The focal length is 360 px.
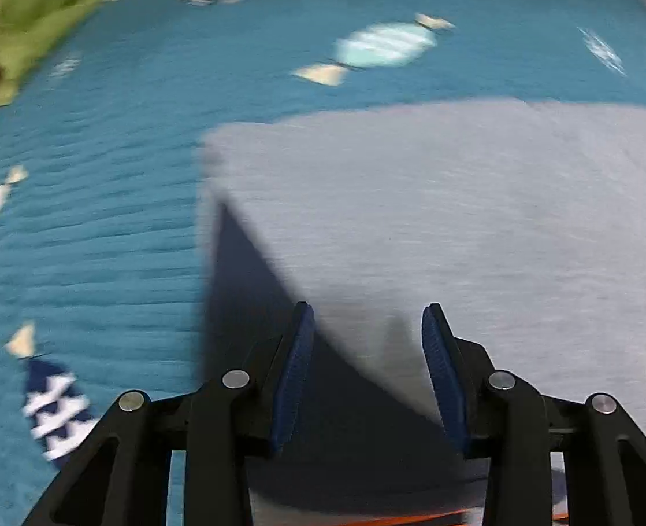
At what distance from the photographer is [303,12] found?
34.1 centimetres

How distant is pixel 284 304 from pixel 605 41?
0.49 meters

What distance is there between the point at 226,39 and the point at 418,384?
384mm

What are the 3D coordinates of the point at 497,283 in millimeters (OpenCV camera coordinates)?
(94, 13, 177)

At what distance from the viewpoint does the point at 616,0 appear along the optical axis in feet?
1.09

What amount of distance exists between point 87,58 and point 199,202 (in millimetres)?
404

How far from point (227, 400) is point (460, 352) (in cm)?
6.2

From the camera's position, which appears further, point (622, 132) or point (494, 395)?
point (622, 132)

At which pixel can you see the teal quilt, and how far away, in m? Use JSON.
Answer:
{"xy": [106, 198], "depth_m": 0.251}

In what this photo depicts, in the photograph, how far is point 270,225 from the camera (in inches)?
8.22

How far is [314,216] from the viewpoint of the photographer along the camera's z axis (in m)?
0.21

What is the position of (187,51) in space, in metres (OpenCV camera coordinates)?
(-0.163, -0.234, 0.333)

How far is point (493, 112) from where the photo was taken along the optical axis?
0.23 meters

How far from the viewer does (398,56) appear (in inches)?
11.19

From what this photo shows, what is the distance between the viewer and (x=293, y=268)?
0.639 ft

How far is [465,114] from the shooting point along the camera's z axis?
235 mm

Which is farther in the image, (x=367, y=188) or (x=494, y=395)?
(x=367, y=188)

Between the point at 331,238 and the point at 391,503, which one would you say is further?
the point at 331,238
